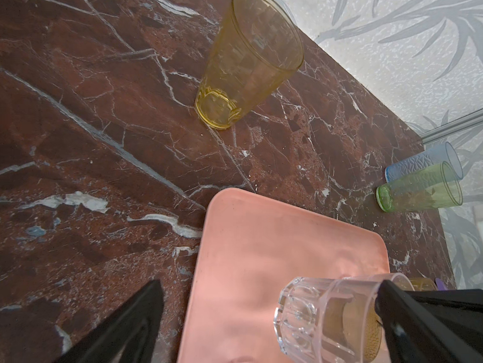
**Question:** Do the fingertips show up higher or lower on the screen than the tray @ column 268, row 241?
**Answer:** lower

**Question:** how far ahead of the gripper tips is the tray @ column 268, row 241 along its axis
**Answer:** 16.0 cm

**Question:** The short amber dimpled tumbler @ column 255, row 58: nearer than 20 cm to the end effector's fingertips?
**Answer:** yes

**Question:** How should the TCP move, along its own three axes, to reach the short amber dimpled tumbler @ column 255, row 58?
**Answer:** left 1.2 cm, up 8.7 cm, forward 14.9 cm

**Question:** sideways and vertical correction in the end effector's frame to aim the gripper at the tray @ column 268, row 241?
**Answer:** left 0.3 cm, down 12.4 cm

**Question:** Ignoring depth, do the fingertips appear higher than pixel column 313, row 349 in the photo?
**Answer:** yes

